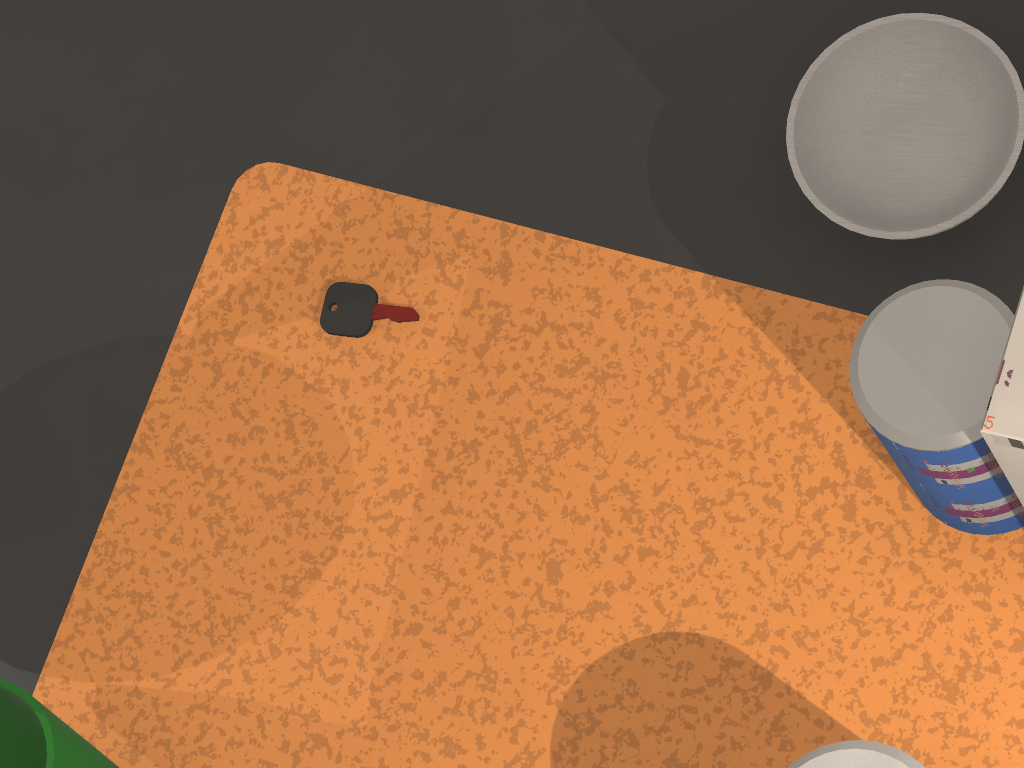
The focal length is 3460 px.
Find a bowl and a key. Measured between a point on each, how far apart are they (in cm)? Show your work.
Bowl: at (906, 126), depth ≈ 142.4 cm
Key: at (358, 310), depth ≈ 147.3 cm
Difference across the image ≈ 23.9 cm
Depth difference = 147.3 − 142.4 = 4.9 cm
Distance = √(difference across the image² + depth difference²) = √(23.9² + 4.9²) = 24.4 cm
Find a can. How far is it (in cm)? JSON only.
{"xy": [938, 398], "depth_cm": 125.8}
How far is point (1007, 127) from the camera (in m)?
1.398
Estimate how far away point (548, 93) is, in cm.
148.2
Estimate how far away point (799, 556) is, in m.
1.384
